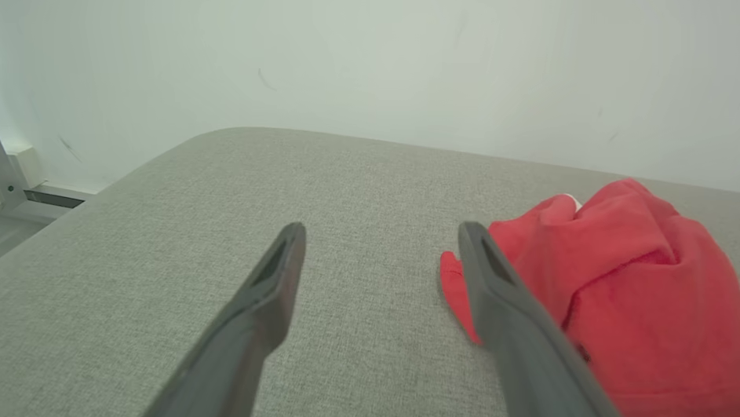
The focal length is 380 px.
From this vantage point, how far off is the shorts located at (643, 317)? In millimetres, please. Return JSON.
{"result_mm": 147}

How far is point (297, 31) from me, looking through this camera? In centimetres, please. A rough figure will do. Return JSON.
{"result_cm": 61}

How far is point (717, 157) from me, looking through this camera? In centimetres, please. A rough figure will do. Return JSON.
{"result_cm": 58}

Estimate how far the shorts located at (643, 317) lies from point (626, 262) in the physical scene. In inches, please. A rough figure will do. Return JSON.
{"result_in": 1}

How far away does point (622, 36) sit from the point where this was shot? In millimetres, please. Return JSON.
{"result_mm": 531}

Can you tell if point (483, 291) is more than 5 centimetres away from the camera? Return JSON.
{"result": true}

